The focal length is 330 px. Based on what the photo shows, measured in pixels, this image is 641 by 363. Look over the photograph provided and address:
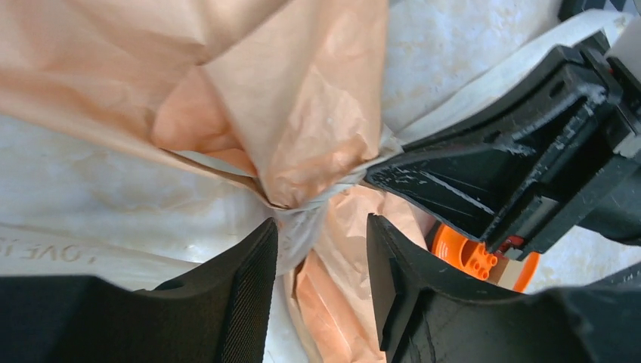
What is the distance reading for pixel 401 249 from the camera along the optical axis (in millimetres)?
103

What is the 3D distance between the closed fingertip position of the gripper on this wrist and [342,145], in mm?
58

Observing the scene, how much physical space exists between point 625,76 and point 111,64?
25.2 cm

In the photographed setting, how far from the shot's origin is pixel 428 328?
0.212ft

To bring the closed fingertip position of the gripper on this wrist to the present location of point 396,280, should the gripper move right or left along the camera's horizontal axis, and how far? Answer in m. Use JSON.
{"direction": "right", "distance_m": 0.020}

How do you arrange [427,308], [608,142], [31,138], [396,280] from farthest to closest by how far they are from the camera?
1. [31,138]
2. [608,142]
3. [396,280]
4. [427,308]

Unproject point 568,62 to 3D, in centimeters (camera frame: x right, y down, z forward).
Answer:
(11.0, -5.4, 14.6)

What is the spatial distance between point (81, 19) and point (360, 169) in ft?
0.570

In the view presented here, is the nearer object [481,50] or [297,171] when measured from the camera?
[297,171]

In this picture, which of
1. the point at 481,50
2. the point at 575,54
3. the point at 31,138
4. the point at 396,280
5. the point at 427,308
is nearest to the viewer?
the point at 427,308

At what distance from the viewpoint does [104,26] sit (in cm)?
17.5

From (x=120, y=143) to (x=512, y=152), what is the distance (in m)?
0.213

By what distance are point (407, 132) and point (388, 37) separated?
8.0cm

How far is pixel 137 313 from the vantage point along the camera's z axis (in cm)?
4.3

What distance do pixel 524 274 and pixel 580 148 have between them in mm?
239

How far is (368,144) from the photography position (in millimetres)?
196

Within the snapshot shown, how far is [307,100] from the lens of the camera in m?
0.173

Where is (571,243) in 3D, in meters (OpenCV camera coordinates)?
(0.320, 0.080, 0.421)

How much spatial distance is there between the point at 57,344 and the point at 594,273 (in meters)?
0.599

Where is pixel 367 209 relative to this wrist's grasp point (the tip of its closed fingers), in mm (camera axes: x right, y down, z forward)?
(27, -1, 66)

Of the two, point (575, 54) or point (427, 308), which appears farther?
point (575, 54)

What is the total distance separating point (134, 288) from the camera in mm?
199

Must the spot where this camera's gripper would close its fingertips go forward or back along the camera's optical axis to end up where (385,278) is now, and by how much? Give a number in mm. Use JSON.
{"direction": "back", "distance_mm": 45}

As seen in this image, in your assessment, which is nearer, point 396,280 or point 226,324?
point 226,324

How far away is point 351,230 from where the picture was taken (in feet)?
0.679

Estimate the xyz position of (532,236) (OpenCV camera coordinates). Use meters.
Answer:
(0.107, 0.028, 0.168)

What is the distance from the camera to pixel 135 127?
0.191 m
